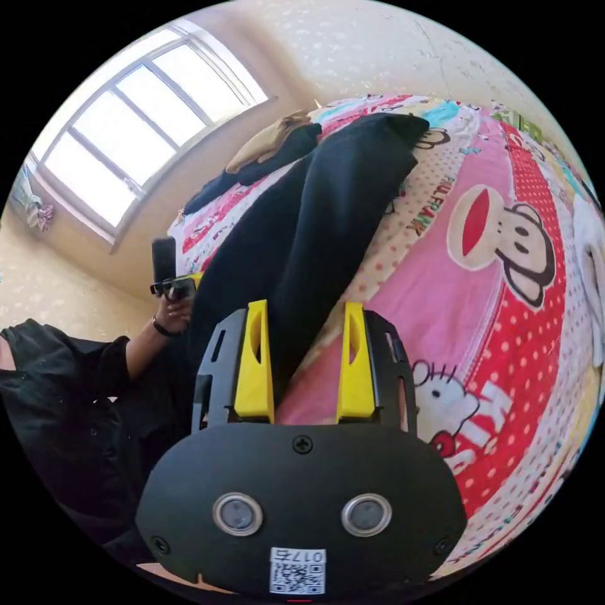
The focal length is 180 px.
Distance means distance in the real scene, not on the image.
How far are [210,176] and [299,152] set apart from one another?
1201mm

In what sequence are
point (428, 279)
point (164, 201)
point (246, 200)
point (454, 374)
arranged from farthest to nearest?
point (164, 201) → point (246, 200) → point (428, 279) → point (454, 374)

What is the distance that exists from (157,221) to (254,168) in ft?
3.955

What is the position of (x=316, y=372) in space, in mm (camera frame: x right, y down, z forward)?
(11, 51, 140)

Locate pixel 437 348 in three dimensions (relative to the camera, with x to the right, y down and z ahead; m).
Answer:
(0.101, 0.029, 0.110)

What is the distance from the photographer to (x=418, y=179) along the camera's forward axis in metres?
0.190

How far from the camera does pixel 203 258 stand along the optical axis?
30.9 cm

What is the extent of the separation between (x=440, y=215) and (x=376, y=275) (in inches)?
4.97

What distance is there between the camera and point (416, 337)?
4.77 inches

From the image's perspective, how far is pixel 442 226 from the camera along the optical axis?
153 millimetres

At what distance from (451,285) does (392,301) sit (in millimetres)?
60

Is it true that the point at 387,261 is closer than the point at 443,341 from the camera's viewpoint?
No

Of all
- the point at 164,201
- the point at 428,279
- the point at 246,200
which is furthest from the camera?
the point at 164,201

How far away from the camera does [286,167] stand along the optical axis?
0.387 meters

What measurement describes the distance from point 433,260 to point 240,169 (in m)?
0.592

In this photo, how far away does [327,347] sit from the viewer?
145 millimetres

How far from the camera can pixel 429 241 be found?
15.3 centimetres

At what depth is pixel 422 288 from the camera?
13.6cm

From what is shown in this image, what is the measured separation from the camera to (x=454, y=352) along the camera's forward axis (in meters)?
0.102

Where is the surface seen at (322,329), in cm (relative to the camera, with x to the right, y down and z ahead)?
(1.6, 1.7, 15.4)

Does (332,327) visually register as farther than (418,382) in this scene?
Yes

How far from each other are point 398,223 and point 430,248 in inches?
2.09

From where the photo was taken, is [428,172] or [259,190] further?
[259,190]
